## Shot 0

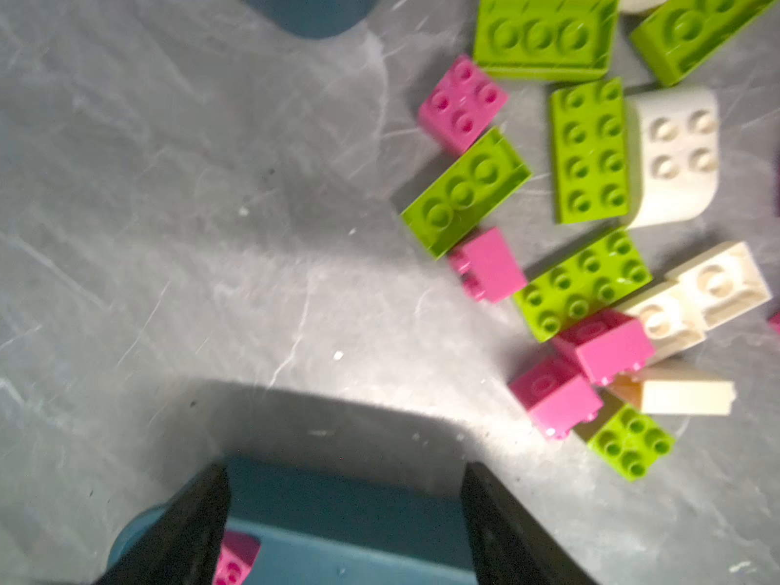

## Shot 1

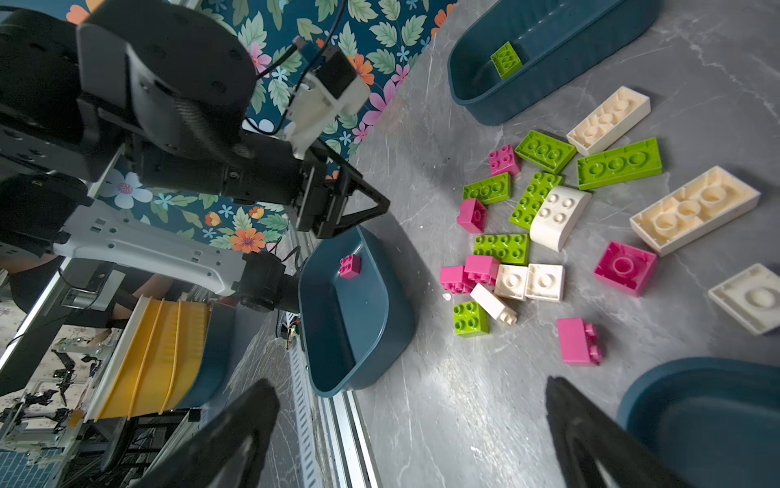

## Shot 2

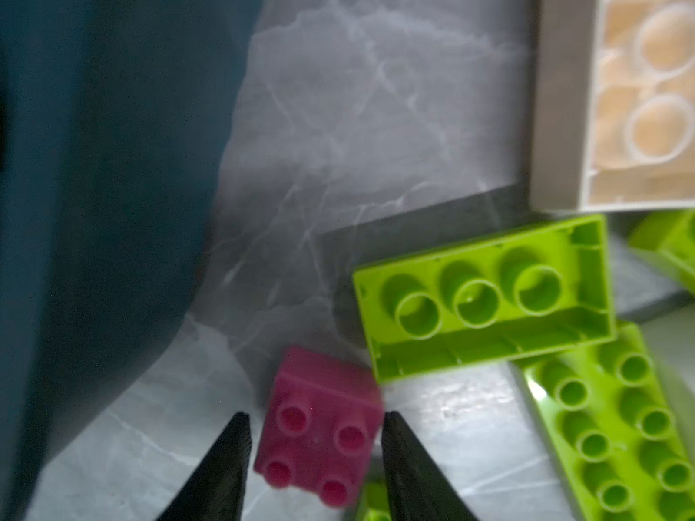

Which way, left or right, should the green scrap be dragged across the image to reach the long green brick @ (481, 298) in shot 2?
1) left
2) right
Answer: 2
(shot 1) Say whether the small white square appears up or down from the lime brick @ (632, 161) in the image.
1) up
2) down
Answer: 2
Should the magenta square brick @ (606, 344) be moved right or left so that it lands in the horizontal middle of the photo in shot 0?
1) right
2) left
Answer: 2
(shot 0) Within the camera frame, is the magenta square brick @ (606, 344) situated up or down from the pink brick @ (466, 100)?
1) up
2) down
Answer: 2
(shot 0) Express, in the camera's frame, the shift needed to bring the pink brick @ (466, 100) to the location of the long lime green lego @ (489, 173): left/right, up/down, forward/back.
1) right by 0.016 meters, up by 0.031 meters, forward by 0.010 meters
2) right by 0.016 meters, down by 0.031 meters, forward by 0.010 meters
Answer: 2
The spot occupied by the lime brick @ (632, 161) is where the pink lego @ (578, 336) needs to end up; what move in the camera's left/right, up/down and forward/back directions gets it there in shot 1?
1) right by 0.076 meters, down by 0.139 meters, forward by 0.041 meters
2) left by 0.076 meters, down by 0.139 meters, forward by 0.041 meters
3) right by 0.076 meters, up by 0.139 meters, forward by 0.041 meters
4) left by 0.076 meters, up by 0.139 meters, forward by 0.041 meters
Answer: 3
